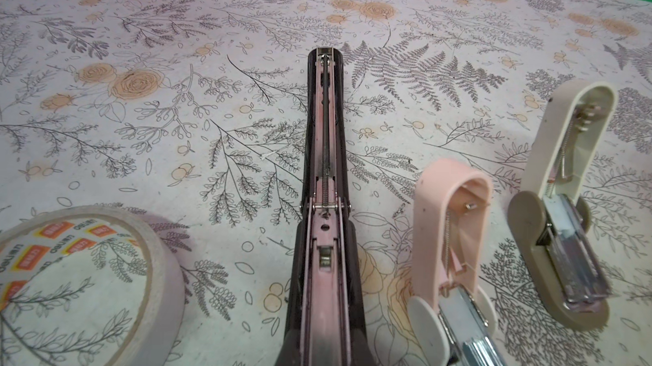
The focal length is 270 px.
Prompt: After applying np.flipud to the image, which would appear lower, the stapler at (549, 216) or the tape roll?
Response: The stapler

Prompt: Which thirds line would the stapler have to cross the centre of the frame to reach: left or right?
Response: Left

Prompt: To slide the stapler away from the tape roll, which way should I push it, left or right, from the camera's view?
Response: Right

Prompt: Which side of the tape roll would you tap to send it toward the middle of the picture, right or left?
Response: Left

